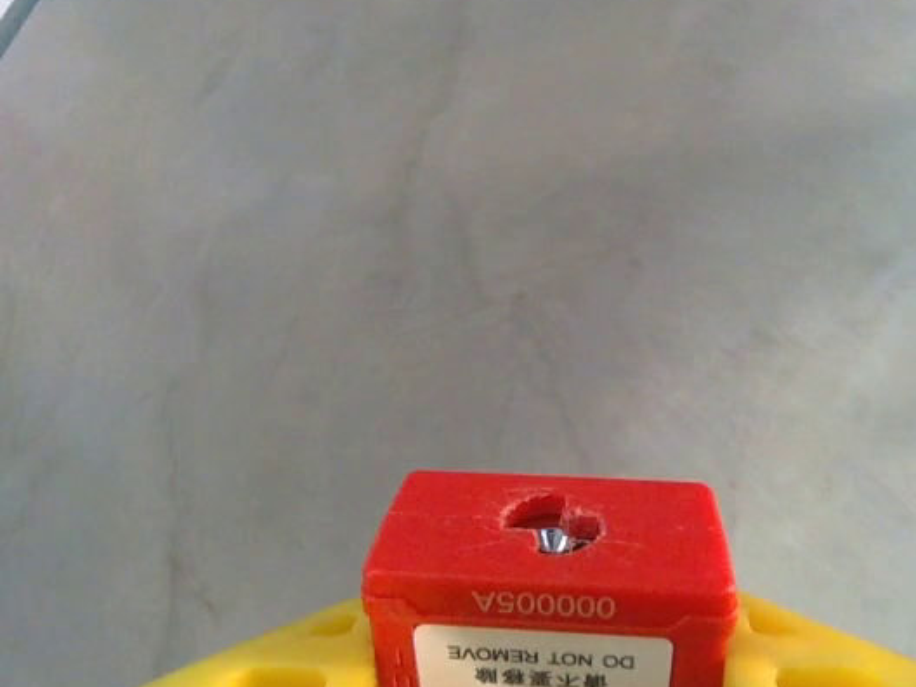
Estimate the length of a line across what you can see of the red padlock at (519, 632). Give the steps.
Physical size ≈ 3.6 cm
Opposite edges: (373, 632), (731, 632)
Size in the image = 731 - 373 = 358 px
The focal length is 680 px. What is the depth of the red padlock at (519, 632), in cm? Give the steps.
Distance from the camera = focal length × physical size / size in the image = 680 × 3.6 / 358 = 6.8 cm
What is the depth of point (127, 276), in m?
0.371
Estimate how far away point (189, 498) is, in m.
0.320
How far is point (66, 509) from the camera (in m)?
0.337
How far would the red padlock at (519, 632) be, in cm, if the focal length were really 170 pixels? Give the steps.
Distance from the camera = focal length × physical size / size in the image = 170 × 3.6 / 358 = 1.7 cm
